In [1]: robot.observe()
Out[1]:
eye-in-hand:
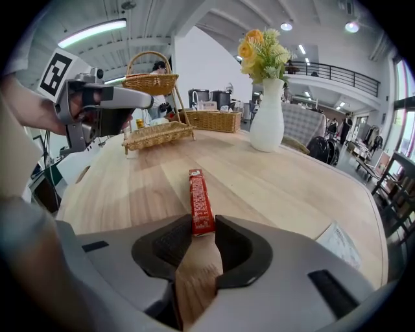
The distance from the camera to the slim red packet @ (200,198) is 12 centimetres.
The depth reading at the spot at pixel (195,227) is 10 centimetres.
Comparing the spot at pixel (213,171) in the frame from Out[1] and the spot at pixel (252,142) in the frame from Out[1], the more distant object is the spot at pixel (252,142) in the frame from Out[1].
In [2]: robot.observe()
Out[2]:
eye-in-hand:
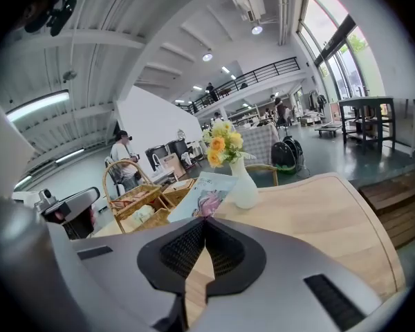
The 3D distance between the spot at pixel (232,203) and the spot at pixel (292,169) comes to 109 centimetres.
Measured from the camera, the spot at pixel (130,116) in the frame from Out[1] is 13 centimetres away.
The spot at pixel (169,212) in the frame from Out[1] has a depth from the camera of 12 centimetres.
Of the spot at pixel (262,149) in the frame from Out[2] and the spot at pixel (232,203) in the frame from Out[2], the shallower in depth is the spot at pixel (232,203) in the frame from Out[2].
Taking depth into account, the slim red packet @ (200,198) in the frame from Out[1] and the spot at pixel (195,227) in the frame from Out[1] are 3 centimetres apart.
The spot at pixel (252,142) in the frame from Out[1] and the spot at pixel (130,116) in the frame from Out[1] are 31 centimetres apart.
